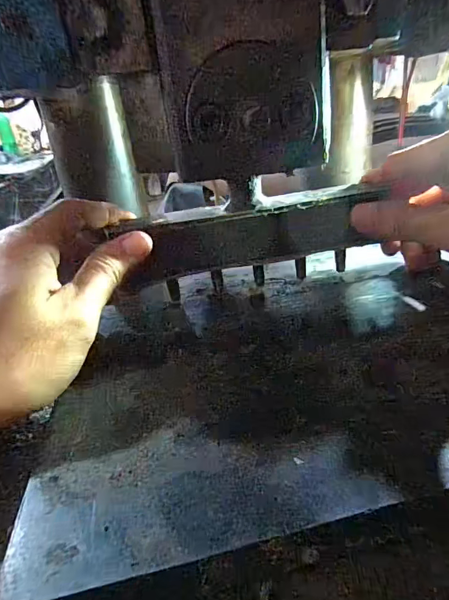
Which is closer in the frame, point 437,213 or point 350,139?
point 437,213

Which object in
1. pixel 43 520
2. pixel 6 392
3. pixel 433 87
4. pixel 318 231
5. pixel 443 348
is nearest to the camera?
pixel 43 520

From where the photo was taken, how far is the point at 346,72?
0.906 ft

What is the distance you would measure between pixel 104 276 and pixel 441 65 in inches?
10.28

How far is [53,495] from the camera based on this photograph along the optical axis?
12.7cm

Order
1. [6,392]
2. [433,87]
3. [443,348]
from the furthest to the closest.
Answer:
[433,87] > [443,348] > [6,392]

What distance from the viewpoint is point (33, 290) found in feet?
0.549

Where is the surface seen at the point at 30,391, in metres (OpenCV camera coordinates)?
(-0.073, 0.034, 0.157)

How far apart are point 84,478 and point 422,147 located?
21.5 centimetres

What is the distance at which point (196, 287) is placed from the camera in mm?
233

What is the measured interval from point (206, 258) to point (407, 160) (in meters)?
0.121

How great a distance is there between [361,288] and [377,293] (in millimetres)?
11

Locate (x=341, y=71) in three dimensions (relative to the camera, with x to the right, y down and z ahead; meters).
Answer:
(0.081, -0.158, 0.275)

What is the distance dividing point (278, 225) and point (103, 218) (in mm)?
98

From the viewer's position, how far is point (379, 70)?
0.936ft

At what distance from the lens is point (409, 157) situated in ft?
0.702

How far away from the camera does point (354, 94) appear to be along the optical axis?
286mm

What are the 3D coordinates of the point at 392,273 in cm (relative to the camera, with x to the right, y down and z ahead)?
(10.6, -1.7, 25.3)

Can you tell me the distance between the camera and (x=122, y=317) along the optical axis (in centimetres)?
21.0

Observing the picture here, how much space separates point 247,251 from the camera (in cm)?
23.9

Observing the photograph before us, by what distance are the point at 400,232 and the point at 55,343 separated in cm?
16.9

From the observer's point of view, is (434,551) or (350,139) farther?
(350,139)

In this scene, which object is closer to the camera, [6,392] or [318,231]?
[6,392]
